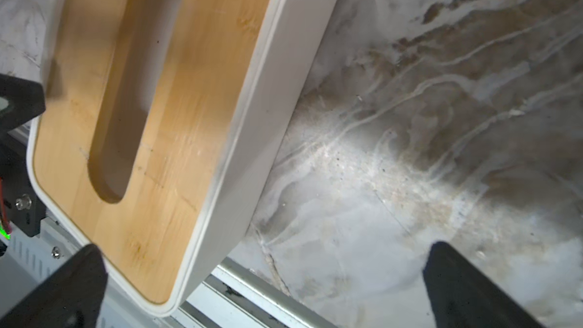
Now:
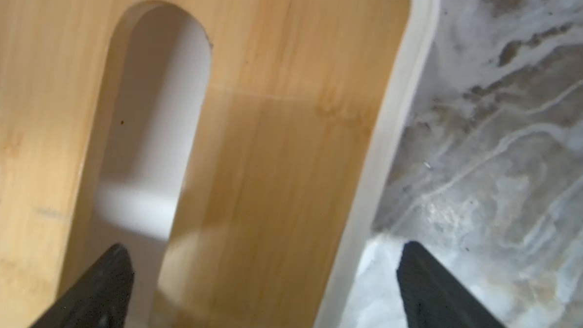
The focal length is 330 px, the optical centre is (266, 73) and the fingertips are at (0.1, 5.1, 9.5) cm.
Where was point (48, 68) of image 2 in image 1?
out of view
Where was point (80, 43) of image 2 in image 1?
out of view
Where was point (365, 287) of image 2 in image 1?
[305, 187]
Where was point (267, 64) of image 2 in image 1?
out of view
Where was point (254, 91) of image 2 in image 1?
[204, 7]
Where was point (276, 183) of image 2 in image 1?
[210, 67]
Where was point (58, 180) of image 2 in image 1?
[102, 56]
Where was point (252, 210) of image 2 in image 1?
[201, 84]
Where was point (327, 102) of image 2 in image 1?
[243, 16]
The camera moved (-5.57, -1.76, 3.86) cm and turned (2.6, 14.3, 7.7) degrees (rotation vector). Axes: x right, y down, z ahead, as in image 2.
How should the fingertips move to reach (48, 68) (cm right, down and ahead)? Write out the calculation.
Match in image 1: out of view, so can't triangulate
Depth by eye ≈ 9.2 cm
Right of the camera = (x − centre x) × depth / focal length = (48 − 266) × 9.2 / 330 = -6.1 cm
Down from the camera = (y − centre y) × depth / focal length = (68 − 73) × 9.2 / 330 = -0.1 cm
Offset = (right, down, depth) − fingertips = (-6.1, -0.1, 9.2) − (0.1, 5.1, 9.5) = (-6.2, -5.2, -0.3) cm
Between the fingers? no
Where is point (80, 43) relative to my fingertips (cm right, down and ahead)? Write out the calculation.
Match in image 1: out of view, so can't triangulate
Depth by eye ≈ 9.0 cm
Right of the camera = (x − centre x) × depth / focal length = (80 − 266) × 9.0 / 330 = -5.1 cm
Down from the camera = (y − centre y) × depth / focal length = (43 − 73) × 9.0 / 330 = -0.8 cm
Offset = (right, down, depth) − fingertips = (-5.1, -0.8, 9.0) − (0.1, 5.1, 9.5) = (-5.2, -5.9, -0.5) cm
Between the fingers? no
